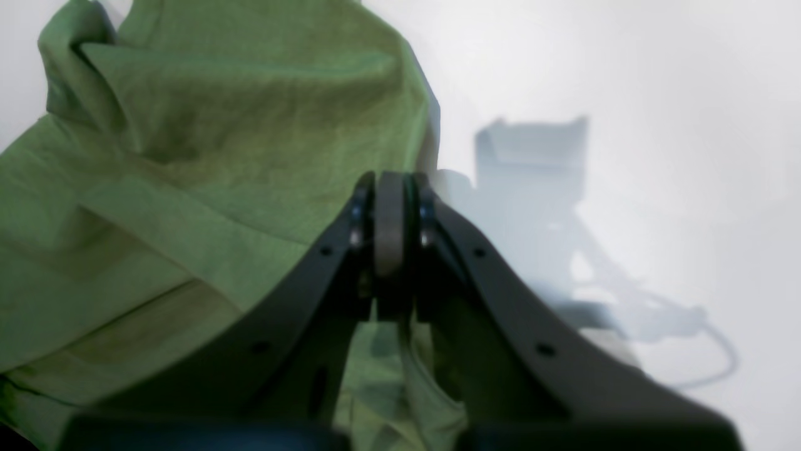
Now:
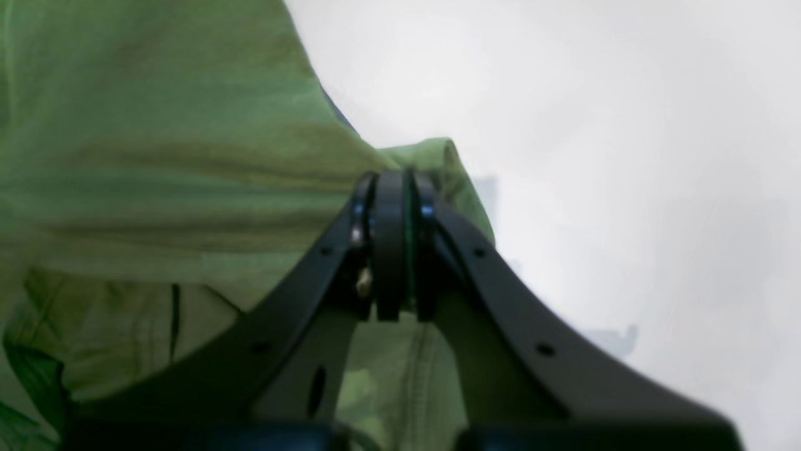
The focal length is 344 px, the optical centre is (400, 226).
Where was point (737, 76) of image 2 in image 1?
out of view
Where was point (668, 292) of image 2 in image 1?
out of view
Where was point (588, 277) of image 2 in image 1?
[795, 297]
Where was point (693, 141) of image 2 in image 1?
out of view
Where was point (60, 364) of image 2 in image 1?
hidden
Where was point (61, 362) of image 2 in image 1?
hidden
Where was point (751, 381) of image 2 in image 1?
out of view
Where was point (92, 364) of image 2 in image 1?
hidden
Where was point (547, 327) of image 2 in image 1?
on the gripper
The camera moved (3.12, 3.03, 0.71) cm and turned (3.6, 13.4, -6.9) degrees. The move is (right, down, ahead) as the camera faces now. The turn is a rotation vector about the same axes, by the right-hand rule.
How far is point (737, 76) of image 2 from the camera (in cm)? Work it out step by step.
Match in image 1: out of view, so can't triangulate
Estimated depth ≈ 12.9 cm
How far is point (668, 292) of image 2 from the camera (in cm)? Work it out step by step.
Match in image 1: out of view, so can't triangulate
Estimated depth ≈ 15.2 cm
